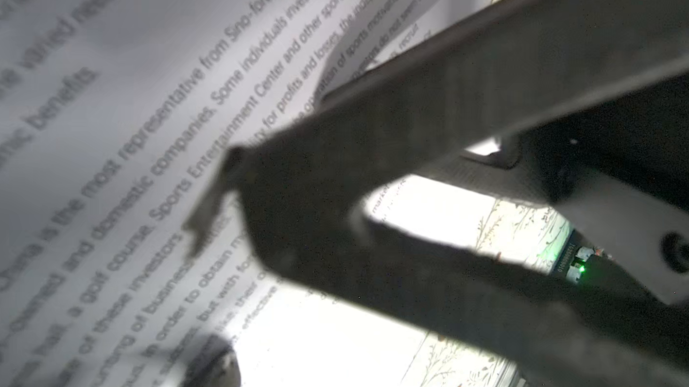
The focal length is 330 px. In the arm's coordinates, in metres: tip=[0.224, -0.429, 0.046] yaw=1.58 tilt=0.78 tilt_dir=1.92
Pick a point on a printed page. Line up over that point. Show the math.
Printed page: at (137, 26)
Where the gripper would land: (321, 319)
Gap right in the picture ≈ -0.042 m
Gap up in the picture ≈ 0.084 m
Picture right, in the arm's axes = (cos(yaw), sin(yaw)) = (cos(1.58), sin(1.58)) = (-0.009, 1.000)
Picture up, in the arm's axes = (-sin(yaw), cos(yaw)) = (-1.000, -0.009)
Move = gap right × picture right + gap up × picture up = -0.042 × (-0.009, 1.000) + 0.084 × (-1.000, -0.009) = (-0.084, -0.043) m
Target = tip + move = (0.224, -0.429) + (-0.084, -0.043) = (0.140, -0.472) m
Distance to move = √((-0.084)² + (-0.043)²) = 0.094 m
Lined up already (within 0.02 m)? 0.094 ≥ 0.02, so no
